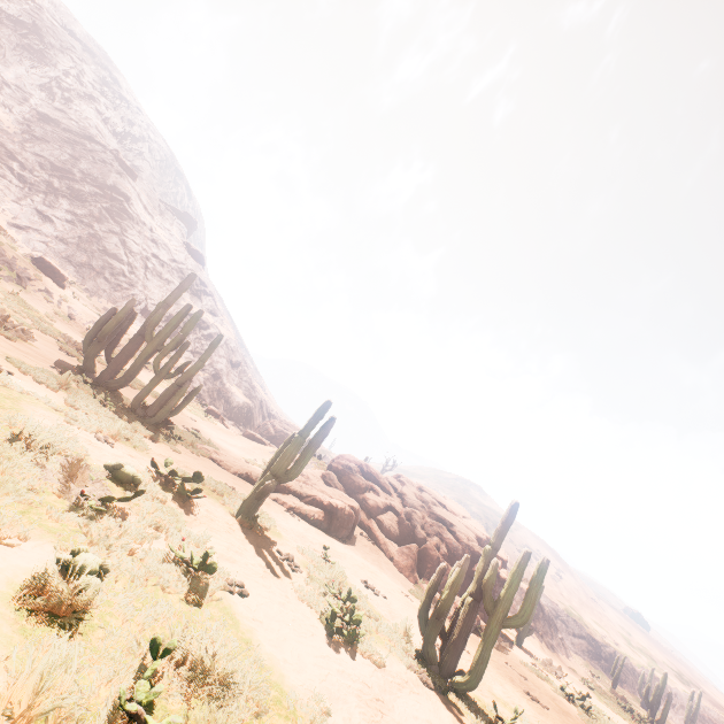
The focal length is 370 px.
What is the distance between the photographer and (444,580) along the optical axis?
17.0 metres

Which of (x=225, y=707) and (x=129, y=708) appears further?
(x=225, y=707)

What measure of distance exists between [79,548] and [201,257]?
6377cm

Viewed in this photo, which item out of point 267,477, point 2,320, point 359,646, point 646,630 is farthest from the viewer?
point 646,630

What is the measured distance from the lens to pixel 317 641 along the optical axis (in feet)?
17.8

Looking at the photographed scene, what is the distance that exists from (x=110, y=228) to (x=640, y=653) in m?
94.2

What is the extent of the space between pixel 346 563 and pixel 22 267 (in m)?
25.4

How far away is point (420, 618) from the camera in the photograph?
762cm

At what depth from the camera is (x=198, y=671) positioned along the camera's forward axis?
10.2 feet

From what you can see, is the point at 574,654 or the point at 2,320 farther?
the point at 574,654

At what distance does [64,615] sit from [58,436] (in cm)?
364

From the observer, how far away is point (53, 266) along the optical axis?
973 inches

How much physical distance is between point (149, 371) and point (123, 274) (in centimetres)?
2156

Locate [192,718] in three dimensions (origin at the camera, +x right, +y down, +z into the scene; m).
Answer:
(-1.30, 2.74, 2.80)

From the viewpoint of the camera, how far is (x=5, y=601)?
2.74 m

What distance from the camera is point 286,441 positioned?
9.70 m

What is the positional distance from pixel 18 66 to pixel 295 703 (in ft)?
262

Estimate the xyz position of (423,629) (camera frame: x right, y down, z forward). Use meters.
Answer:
(1.25, 5.47, 7.48)

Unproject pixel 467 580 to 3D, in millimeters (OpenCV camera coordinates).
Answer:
(5152, 10755, 17975)

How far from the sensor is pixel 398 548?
1808 centimetres

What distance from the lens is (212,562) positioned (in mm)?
4576

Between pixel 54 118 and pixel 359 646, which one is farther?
pixel 54 118

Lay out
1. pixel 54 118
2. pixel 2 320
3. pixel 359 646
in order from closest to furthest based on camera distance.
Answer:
pixel 359 646 → pixel 2 320 → pixel 54 118
